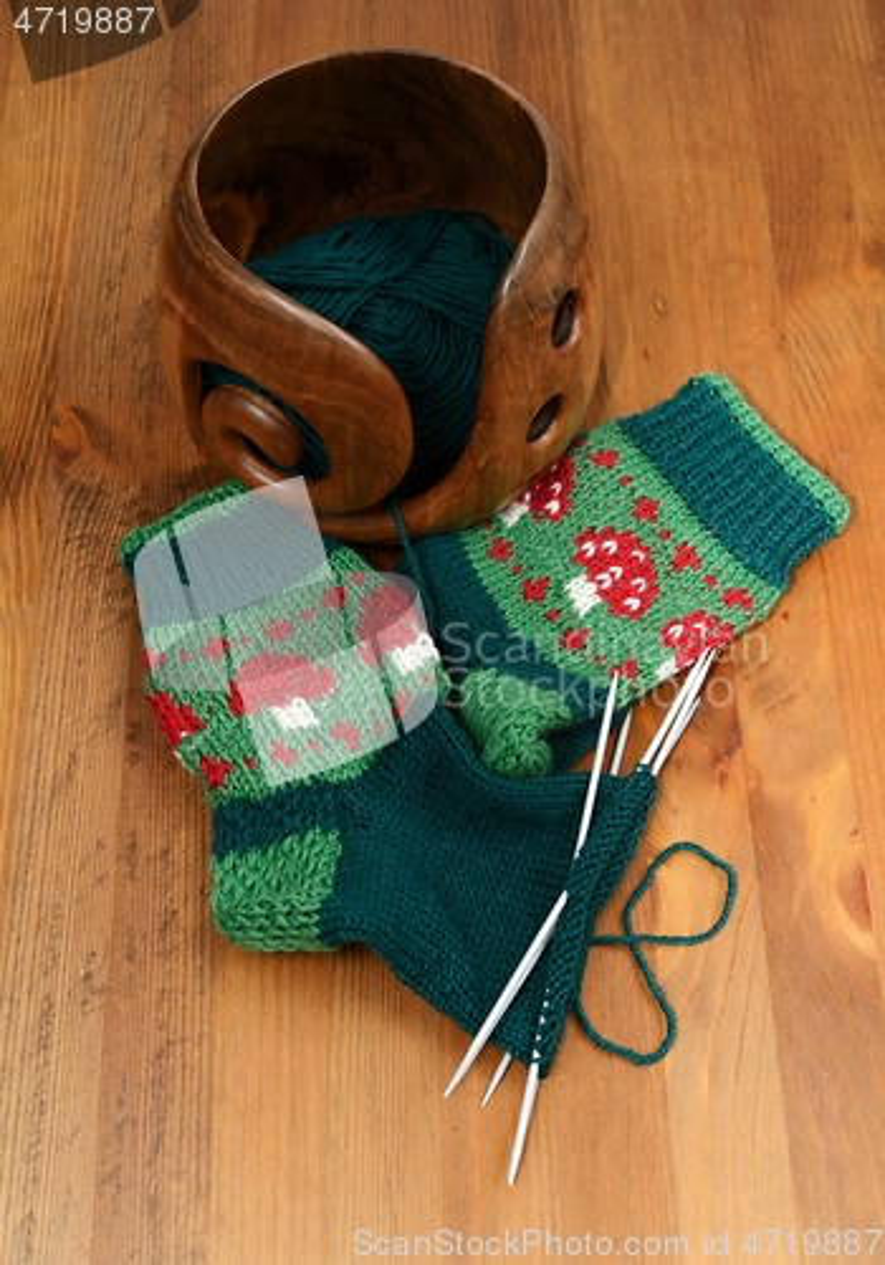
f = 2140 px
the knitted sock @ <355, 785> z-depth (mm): 725
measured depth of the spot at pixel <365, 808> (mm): 723
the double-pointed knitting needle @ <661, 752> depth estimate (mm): 723
